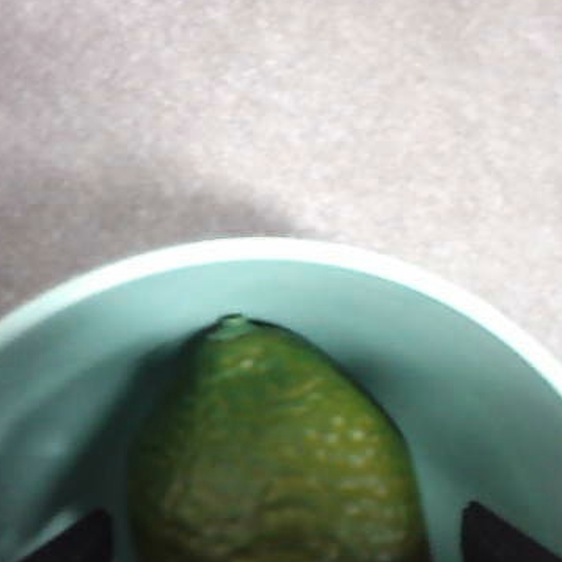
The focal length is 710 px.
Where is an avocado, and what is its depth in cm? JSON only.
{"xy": [283, 520], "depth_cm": 10.5}
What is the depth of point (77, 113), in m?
0.157
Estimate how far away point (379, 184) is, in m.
0.167
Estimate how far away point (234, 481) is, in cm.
10.7
